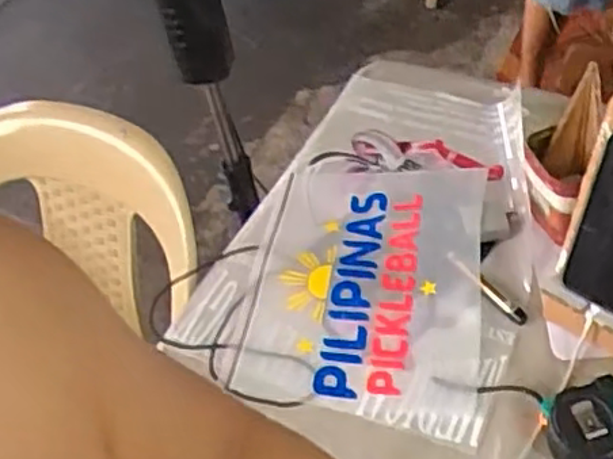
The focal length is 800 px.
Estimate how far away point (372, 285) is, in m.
0.86
